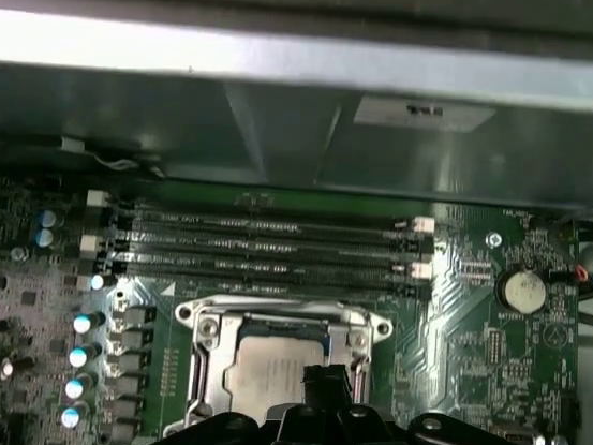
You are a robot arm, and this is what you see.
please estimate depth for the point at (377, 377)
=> Approximately 20.3 cm
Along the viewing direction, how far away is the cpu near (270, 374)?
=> Approximately 19.4 cm
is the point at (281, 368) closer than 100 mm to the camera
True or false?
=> False
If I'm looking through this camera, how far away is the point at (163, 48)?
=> Approximately 5.9 cm
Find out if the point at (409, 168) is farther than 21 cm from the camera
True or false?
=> False
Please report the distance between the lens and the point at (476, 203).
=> Approximately 20.5 cm
